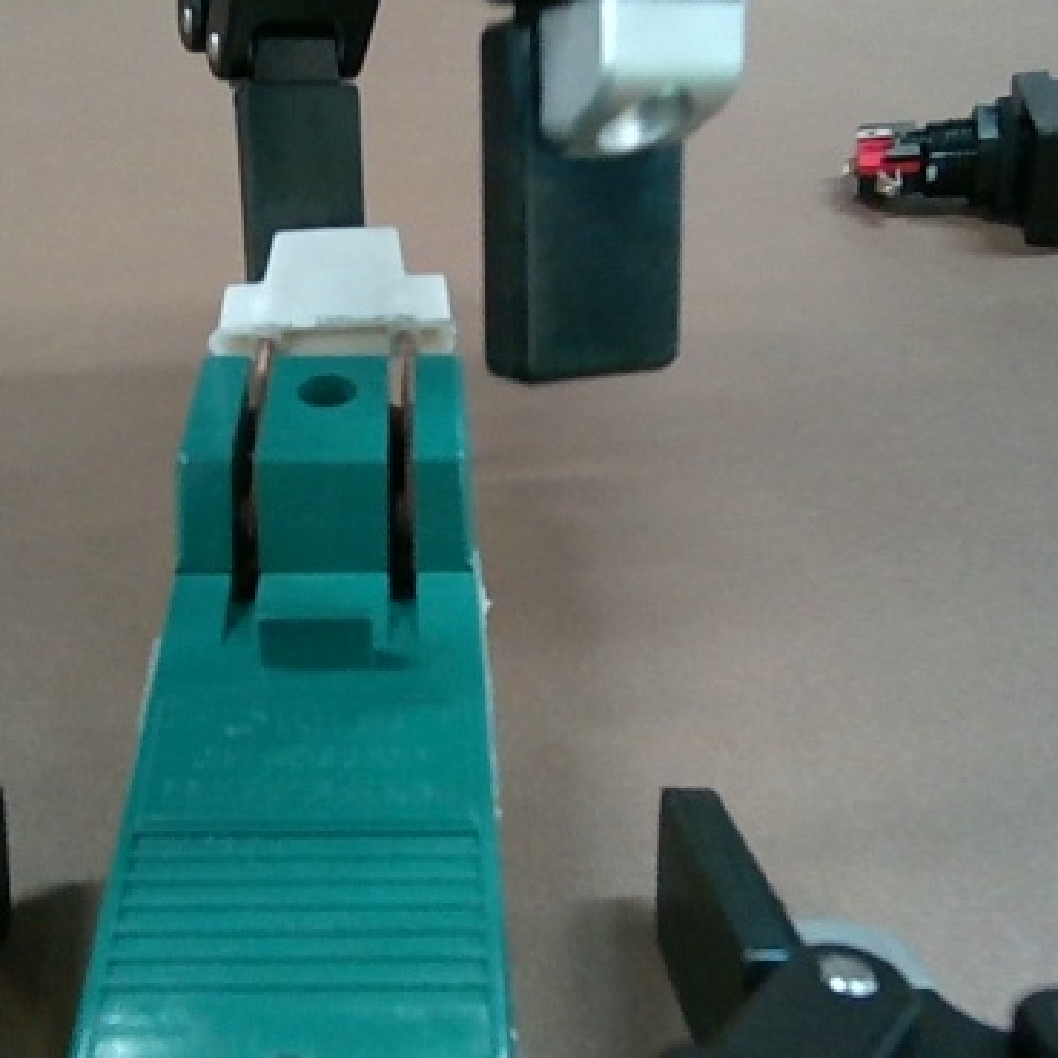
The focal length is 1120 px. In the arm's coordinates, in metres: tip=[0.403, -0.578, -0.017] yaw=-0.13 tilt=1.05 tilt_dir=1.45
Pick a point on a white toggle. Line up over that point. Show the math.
White toggle: at (328, 285)
Where the gripper would land: (332, 851)
Gap right in the picture: about -0.001 m
Gap up in the picture: about 0.066 m
Picture right, in the arm's axes = (cos(yaw), sin(yaw)) = (cos(-0.13), sin(-0.13)) = (0.992, -0.130)
Picture up, in the arm's axes = (-sin(yaw), cos(yaw)) = (0.130, 0.992)
Move = gap right * picture right + gap up * picture up = -0.001 * (0.992, -0.130) + 0.066 * (0.130, 0.992) = (0.008, 0.066) m
Goal = tip + move = (0.403, -0.578) + (0.008, 0.066) = (0.411, -0.512) m
Length of the move = sqrt(0.008^2 + 0.066^2) = 0.066 m
Lined up to begin with (within 0.02 m)? 0.066 >= 0.02, so no
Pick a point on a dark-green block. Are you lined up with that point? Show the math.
Dark-green block: at (311, 821)
Where the gripper would land: (332, 851)
Gap right in the picture: about 0.001 m
Gap up in the picture: about -0.022 m, after correcting for the viewing angle (in raw pixels, the point is above the landing spot)
Picture right, in the arm's axes = (cos(yaw), sin(yaw)) = (cos(-0.13), sin(-0.13)) = (0.992, -0.130)
Picture up, in the arm's axes = (-sin(yaw), cos(yaw)) = (0.130, 0.992)
Move = gap right * picture right + gap up * picture up = 0.001 * (0.992, -0.130) + (-0.022) * (0.130, 0.992) = (-0.002, -0.022) m
Goal = tip + move = (0.403, -0.578) + (-0.002, -0.022) = (0.401, -0.600) m
Length of the move = sqrt((-0.002)^2 + (-0.022)^2) = 0.022 m
Lined up (within 0.02 m)? 0.022 >= 0.02, so no
